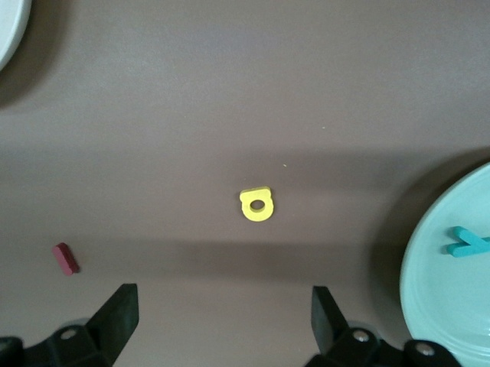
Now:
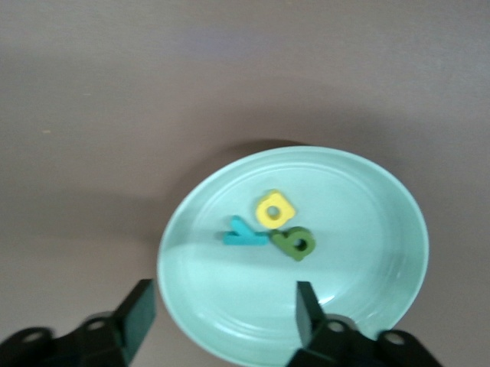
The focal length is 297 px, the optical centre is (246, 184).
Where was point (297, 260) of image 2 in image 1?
out of view
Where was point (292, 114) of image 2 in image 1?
out of view
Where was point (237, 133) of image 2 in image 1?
[456, 146]
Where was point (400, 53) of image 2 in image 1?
out of view
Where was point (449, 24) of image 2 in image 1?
out of view
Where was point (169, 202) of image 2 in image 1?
[390, 221]
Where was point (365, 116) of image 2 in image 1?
out of view
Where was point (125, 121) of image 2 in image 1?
[352, 151]
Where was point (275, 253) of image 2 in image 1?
out of view
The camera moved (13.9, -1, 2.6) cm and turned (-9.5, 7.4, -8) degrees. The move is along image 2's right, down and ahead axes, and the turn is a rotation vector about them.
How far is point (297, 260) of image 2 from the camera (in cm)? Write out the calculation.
In image 1: out of view, so can't triangulate
Depth by eye: about 23.3 cm
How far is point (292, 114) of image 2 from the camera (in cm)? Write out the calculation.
In image 1: out of view, so can't triangulate
Depth by eye: about 20.2 cm
